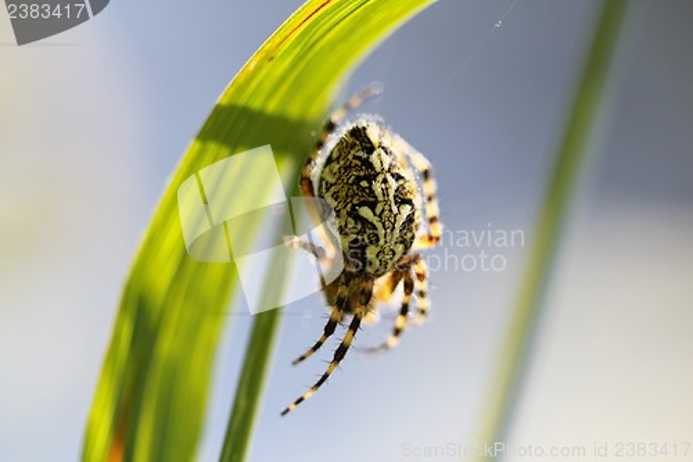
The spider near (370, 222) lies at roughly 8.9 centimeters from the camera.
